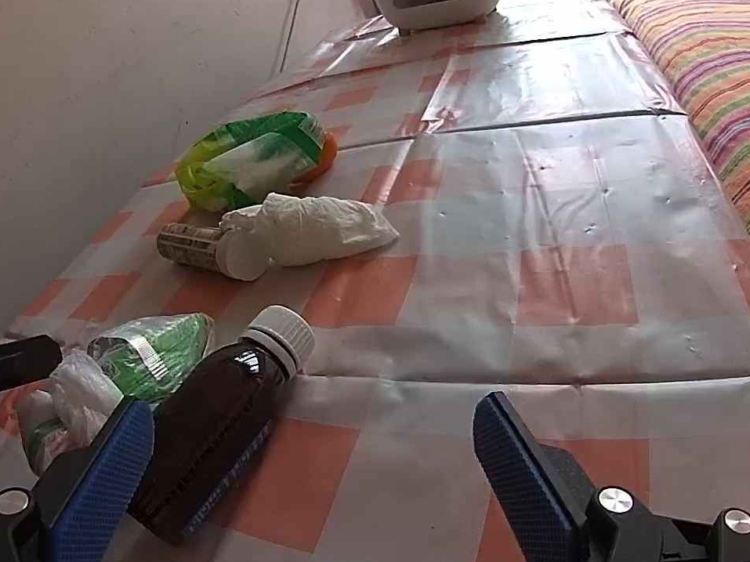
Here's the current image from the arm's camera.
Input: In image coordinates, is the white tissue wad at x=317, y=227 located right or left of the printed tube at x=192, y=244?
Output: right
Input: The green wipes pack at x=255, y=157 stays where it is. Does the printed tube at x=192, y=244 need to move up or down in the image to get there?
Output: up
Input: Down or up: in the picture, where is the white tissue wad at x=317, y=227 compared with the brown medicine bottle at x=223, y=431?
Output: up
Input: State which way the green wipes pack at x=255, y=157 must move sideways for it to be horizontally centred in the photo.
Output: right
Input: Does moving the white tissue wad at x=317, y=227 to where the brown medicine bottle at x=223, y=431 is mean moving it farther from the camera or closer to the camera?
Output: closer
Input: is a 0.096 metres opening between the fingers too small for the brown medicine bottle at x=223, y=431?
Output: nope
